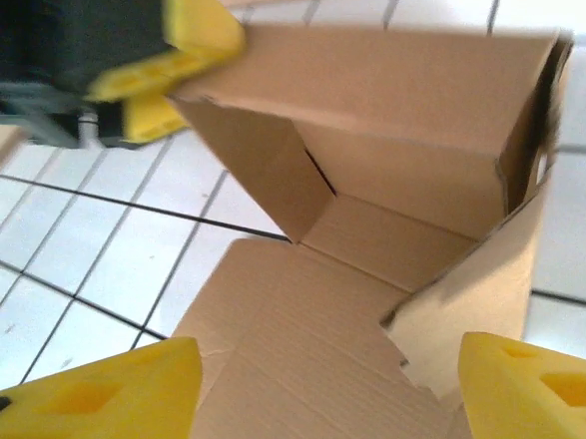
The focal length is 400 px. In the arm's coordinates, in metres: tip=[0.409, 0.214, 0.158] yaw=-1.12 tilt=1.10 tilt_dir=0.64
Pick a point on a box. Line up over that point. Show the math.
Box: at (399, 167)
Going straight down, the gripper lands at: (430, 422)
Gap right in the picture ≈ 0.014 m, after correcting for the viewing angle (in raw pixels, the point is left of the landing spot)
Gap up in the picture ≈ 0.119 m
Picture right, in the arm's axes = (cos(yaw), sin(yaw)) = (cos(-1.12), sin(-1.12)) = (0.436, -0.900)
Picture up, in the arm's axes = (-sin(yaw), cos(yaw)) = (0.900, 0.436)
Move = gap right × picture right + gap up × picture up = 0.014 × (0.436, -0.900) + 0.119 × (0.900, 0.436) = (0.113, 0.039) m
Target = tip + move = (0.409, 0.214) + (0.113, 0.039) = (0.522, 0.253) m
Length of the move = √(0.113² + 0.039²) = 0.120 m
Lined up before moving (within 0.02 m)? 0.120 ≥ 0.02, so no
